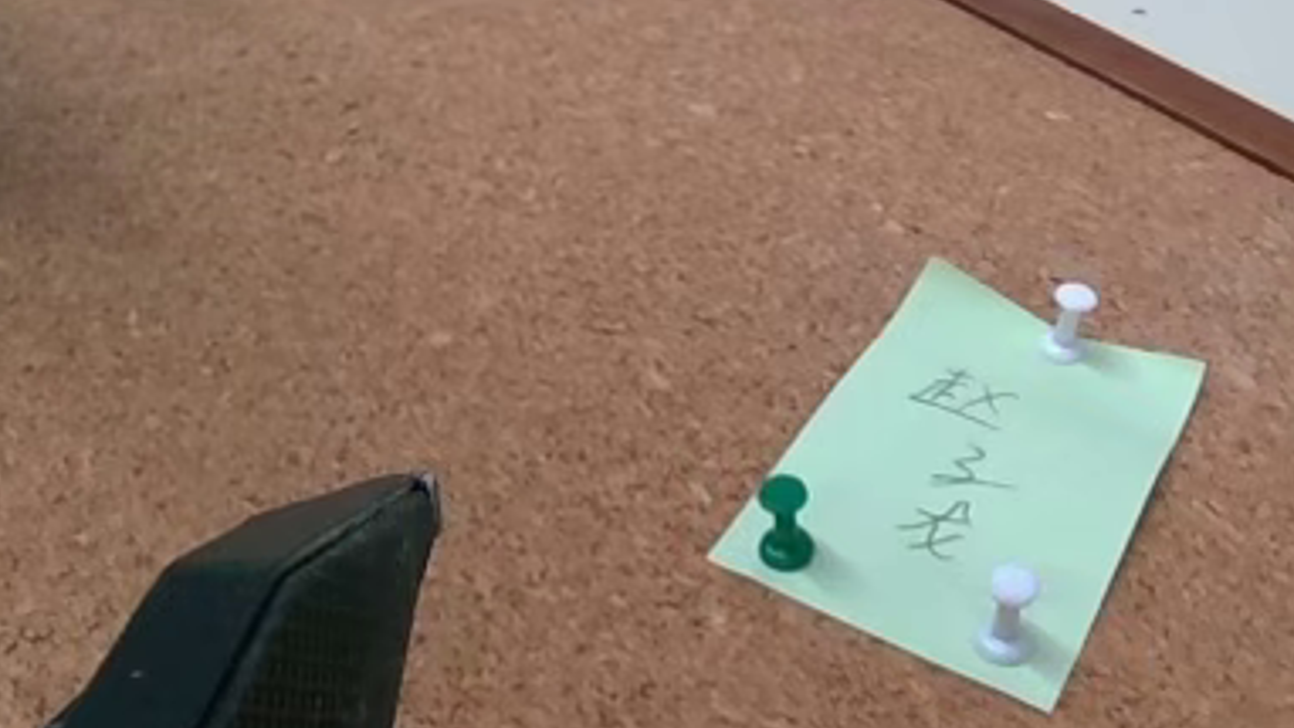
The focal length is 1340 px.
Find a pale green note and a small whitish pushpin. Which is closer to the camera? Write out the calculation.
Pale green note: pixel (960, 458), depth ≈ 20.0 cm
Small whitish pushpin: pixel (1004, 645), depth ≈ 17.6 cm
Depths: 17.6 < 20.0
Closer: small whitish pushpin
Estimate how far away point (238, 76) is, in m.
0.276
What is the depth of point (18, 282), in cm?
22.1
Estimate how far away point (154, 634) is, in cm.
7.2
